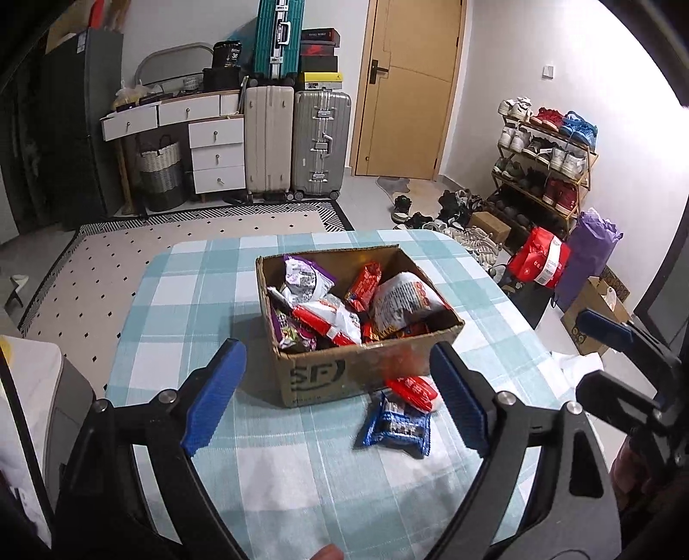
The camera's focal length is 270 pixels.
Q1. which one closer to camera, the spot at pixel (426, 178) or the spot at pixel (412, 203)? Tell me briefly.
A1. Looks like the spot at pixel (412, 203).

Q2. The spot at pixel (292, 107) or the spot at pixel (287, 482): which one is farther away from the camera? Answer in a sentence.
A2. It's the spot at pixel (292, 107).

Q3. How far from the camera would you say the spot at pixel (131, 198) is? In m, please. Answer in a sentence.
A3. Its depth is about 1.61 metres.

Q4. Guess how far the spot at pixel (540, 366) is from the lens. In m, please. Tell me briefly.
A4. Depth: 0.38 metres.

